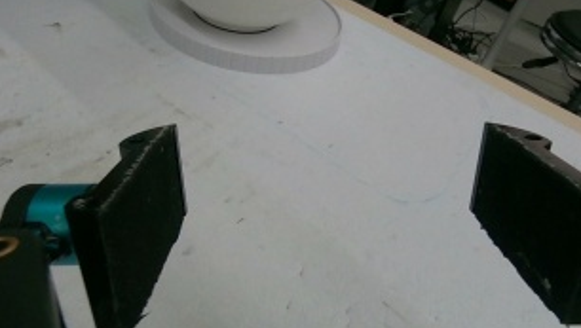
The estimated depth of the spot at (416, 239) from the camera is 0.226 m.
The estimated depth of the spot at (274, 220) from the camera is 0.218 m.
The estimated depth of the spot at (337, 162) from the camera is 0.260 m.
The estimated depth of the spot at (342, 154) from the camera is 0.266 m.
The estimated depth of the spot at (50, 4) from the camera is 0.330 m.
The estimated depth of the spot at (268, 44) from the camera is 0.323 m.
